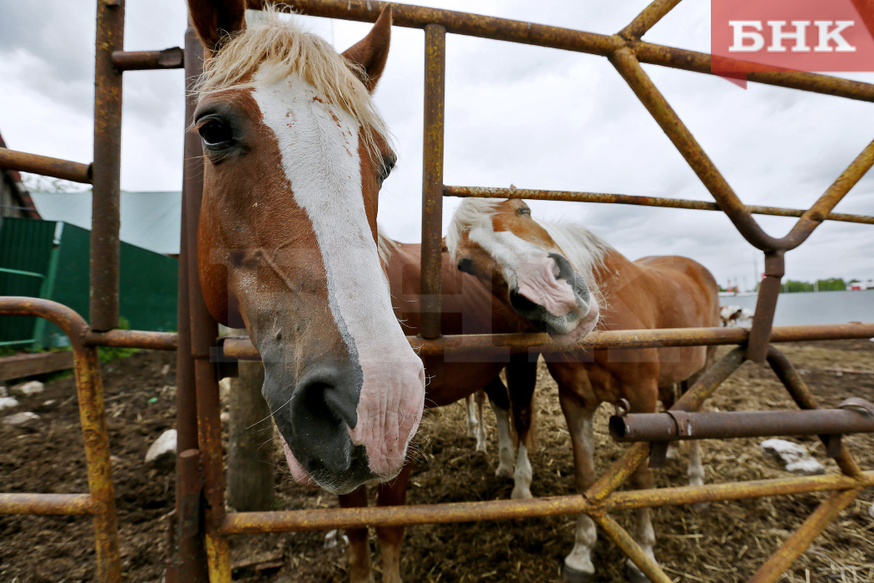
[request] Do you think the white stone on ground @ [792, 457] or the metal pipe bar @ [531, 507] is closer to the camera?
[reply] The metal pipe bar is closer to the camera.
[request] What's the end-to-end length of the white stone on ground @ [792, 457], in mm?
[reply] Approximately 287 millimeters.
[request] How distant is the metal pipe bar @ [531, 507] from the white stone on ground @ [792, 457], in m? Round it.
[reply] About 1.66 meters.
